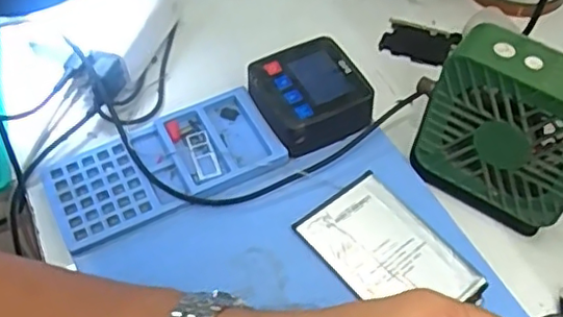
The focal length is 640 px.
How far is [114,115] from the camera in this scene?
457 mm

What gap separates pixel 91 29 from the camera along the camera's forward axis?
535mm

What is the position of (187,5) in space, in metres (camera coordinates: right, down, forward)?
(-0.078, -0.127, 0.532)

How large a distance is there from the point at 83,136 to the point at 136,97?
4.7cm

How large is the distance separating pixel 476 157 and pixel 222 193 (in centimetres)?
16.0

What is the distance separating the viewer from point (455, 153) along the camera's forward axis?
1.282 feet

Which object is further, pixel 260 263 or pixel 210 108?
pixel 210 108

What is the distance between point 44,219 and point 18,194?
0.035 metres

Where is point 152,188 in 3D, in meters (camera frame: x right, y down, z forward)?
(-0.083, 0.019, 0.412)

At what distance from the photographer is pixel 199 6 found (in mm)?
544

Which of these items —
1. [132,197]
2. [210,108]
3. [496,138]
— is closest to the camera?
[496,138]

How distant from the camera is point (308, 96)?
0.428m

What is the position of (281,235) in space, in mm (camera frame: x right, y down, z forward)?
(0, 48, 396)

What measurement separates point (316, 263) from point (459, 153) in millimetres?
110

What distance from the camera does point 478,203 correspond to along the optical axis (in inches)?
15.95

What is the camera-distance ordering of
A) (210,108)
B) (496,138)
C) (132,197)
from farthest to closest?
(210,108) > (132,197) > (496,138)

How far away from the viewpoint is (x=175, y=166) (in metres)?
0.423

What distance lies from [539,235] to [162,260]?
0.238 metres

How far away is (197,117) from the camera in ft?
1.465

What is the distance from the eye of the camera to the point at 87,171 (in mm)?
419

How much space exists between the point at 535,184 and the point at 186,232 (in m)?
0.212

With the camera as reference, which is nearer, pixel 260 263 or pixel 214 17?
pixel 260 263
